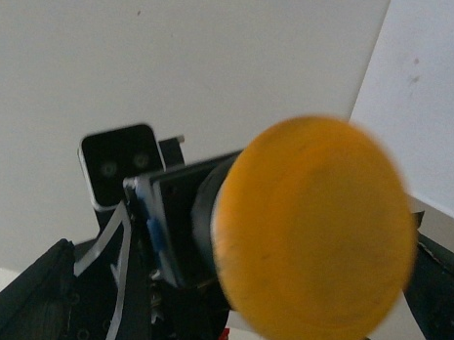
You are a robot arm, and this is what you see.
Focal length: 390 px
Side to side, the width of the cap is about 37 millimetres.
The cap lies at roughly 64 millimetres from the camera.
